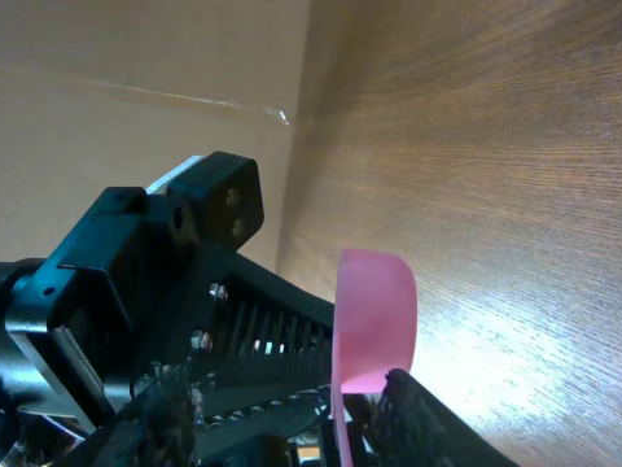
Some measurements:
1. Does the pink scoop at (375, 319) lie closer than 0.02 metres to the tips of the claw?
No.
